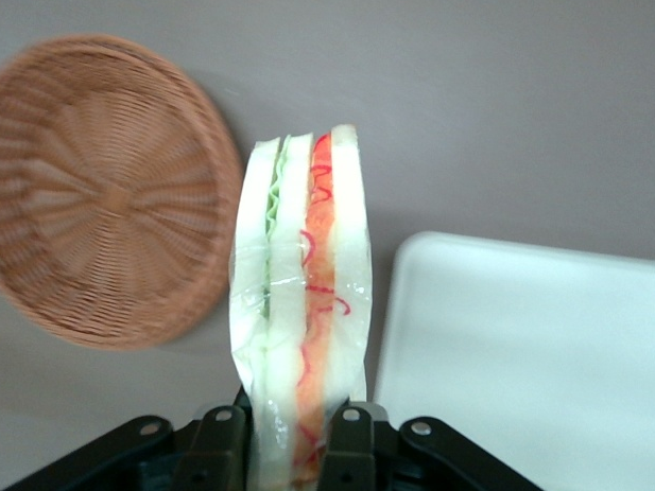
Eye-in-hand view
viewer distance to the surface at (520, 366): 0.404 metres
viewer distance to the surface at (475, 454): 0.097 metres
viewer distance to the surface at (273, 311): 0.137 metres
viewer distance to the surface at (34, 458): 0.507 metres
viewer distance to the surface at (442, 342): 0.412 metres
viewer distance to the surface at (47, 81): 0.391 metres
